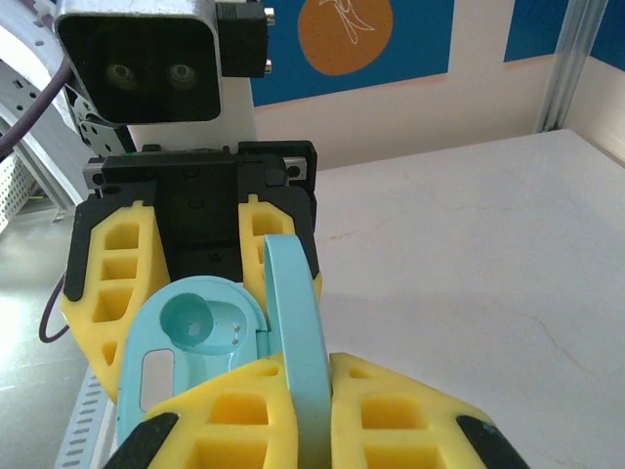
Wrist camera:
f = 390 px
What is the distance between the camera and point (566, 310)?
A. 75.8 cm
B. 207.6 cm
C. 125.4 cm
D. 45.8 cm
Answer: D.
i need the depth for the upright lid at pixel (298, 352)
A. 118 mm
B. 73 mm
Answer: B.
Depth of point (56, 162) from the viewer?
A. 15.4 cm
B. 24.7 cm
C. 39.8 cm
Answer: C.
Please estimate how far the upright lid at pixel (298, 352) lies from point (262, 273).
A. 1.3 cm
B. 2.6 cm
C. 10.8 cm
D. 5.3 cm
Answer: D.
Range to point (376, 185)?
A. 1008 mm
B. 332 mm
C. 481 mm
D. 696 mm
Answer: D.
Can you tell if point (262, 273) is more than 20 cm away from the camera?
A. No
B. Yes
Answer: A.
